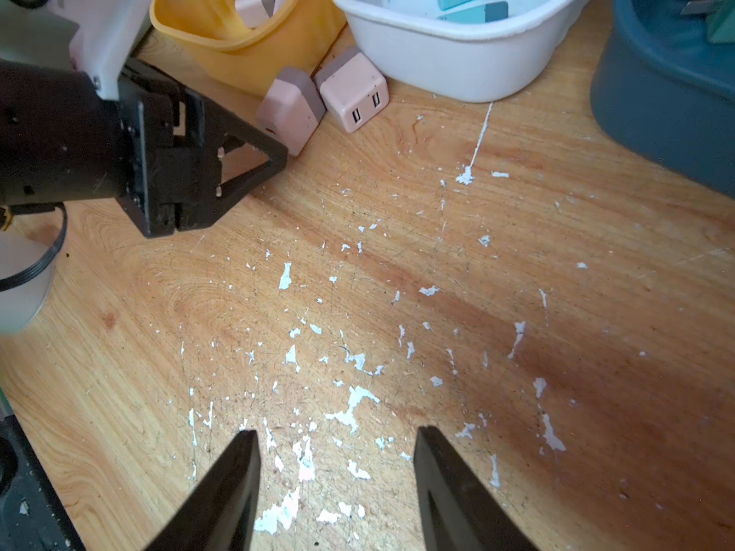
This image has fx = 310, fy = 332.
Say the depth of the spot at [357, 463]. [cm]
Approximately 18.3 centimeters.
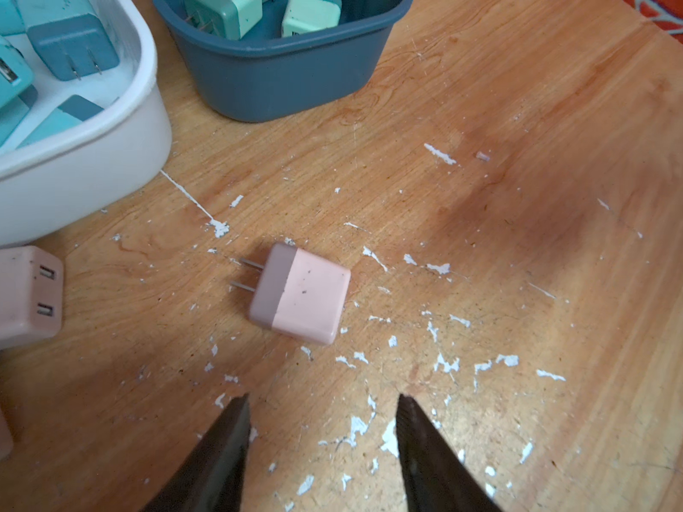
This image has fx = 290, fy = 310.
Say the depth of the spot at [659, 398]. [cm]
Approximately 20.1 centimeters.
